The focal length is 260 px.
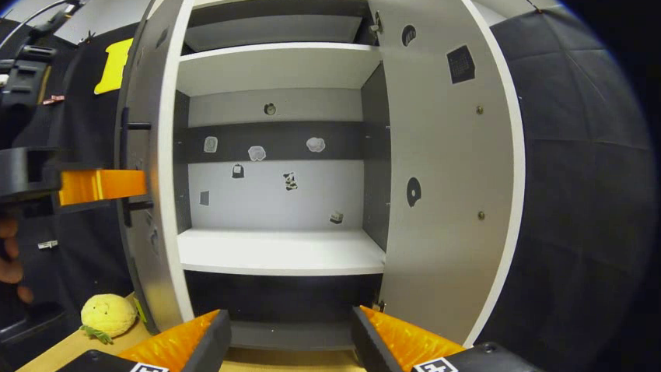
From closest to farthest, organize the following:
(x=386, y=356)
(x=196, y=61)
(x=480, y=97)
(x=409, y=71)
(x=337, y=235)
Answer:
(x=386, y=356) < (x=480, y=97) < (x=409, y=71) < (x=196, y=61) < (x=337, y=235)

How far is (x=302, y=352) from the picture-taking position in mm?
474

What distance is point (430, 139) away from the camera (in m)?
0.275

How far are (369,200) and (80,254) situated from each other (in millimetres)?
1111

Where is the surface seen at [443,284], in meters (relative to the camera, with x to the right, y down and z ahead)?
(0.126, 0.114, 0.228)

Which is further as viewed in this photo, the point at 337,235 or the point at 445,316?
the point at 337,235

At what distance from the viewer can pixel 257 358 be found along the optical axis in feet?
1.418

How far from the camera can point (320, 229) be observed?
0.684 metres

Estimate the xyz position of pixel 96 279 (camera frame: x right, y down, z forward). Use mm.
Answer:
(-934, 428, 600)

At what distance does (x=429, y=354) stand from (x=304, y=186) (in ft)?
2.001

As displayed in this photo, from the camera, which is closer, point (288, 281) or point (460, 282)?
point (460, 282)

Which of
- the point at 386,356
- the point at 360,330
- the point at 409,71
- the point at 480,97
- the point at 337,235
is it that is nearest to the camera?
the point at 386,356

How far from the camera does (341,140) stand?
678mm

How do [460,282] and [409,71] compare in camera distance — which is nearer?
[460,282]

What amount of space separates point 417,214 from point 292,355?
0.479 metres

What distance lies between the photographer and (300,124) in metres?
0.663

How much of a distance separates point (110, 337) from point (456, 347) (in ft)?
2.526

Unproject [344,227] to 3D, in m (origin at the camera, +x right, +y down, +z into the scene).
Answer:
(0.043, 0.132, 0.694)

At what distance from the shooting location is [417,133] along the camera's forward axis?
30.8 cm

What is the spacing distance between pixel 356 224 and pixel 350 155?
0.220 m

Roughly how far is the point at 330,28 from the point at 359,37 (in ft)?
0.277

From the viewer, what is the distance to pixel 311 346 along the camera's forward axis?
385 mm

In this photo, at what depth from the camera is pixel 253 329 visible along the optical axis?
0.422 metres
